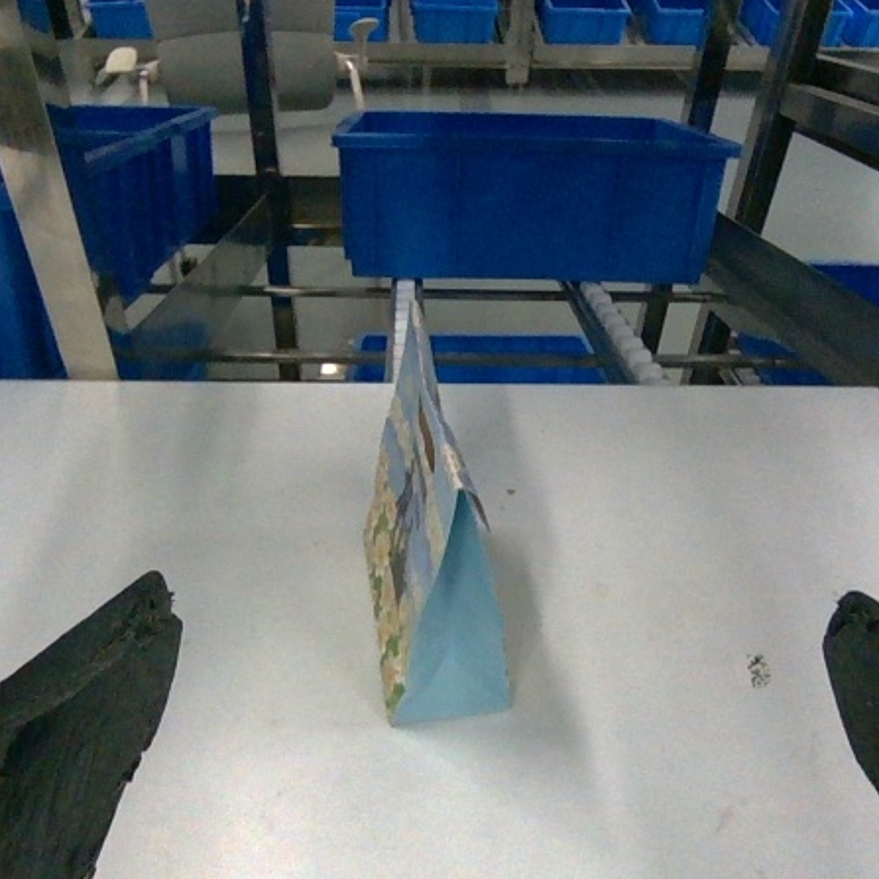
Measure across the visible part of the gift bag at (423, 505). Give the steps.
Physical size ≈ 16.3 cm
Opposite edges: (404, 350), (450, 715)
Size in pixels = sqrt((450 - 404)^2 + (715 - 350)^2) = 368 px
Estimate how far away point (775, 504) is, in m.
0.473
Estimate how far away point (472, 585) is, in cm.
30.6
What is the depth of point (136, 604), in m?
0.090
